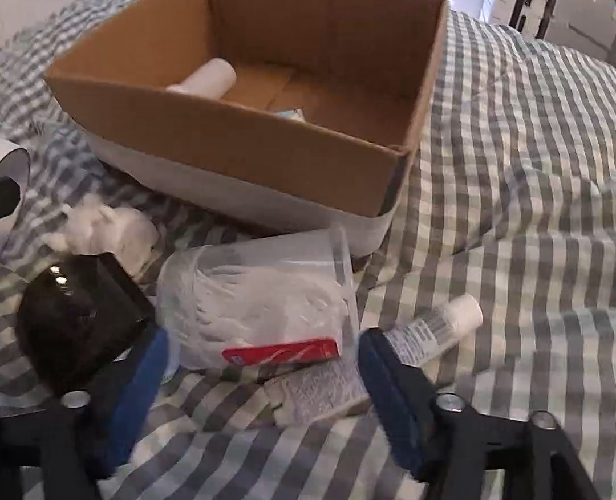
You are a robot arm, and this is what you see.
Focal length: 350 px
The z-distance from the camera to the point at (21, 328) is 0.131m.
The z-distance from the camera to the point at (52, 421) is 0.059m.
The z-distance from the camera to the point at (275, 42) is 0.285m.
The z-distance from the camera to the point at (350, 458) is 0.122m.
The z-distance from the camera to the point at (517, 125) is 0.260m.
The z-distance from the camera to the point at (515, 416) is 0.121m.
